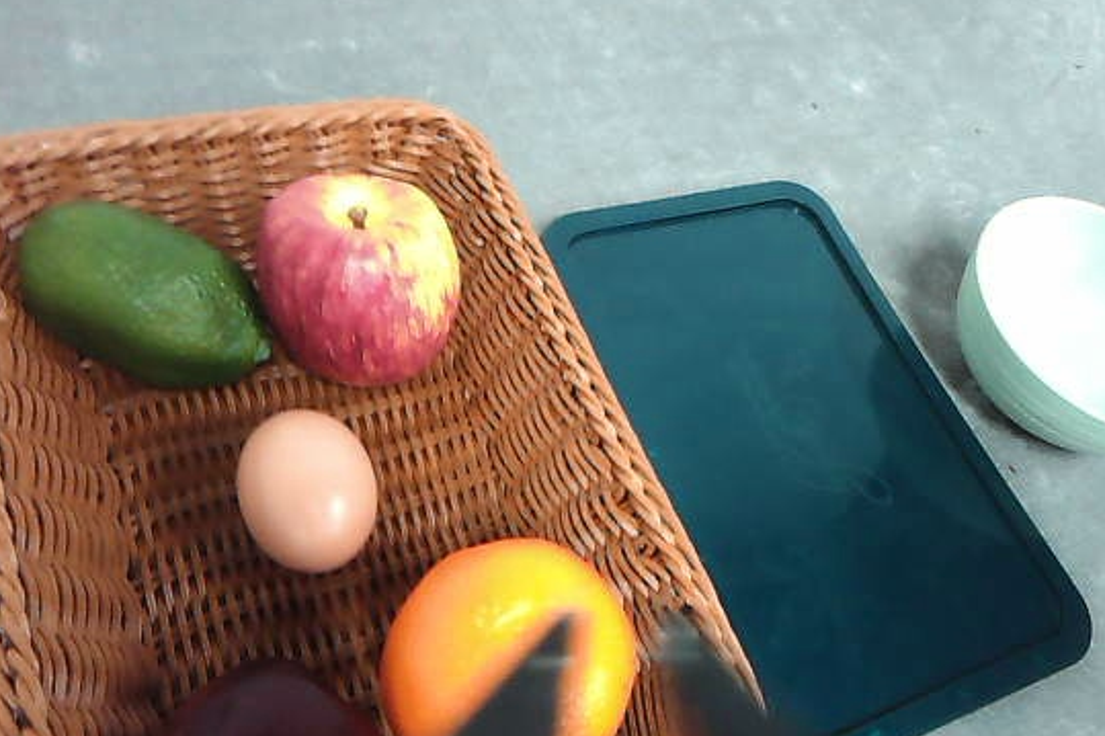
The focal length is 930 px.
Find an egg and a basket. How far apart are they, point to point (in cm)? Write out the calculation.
Egg: at (306, 488), depth: about 29.9 cm
Basket: at (68, 597), depth: about 27.1 cm
Offset in the image plane: about 6.6 cm
Depth offset = 29.9 - 27.1 = 2.8 cm
Total distance = sqrt(offset in the image plane^2 + depth offset^2) = sqrt(6.6^2 + 2.8^2) = 7.2 cm
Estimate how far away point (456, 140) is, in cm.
37.9
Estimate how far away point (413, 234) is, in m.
0.33
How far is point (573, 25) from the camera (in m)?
0.53
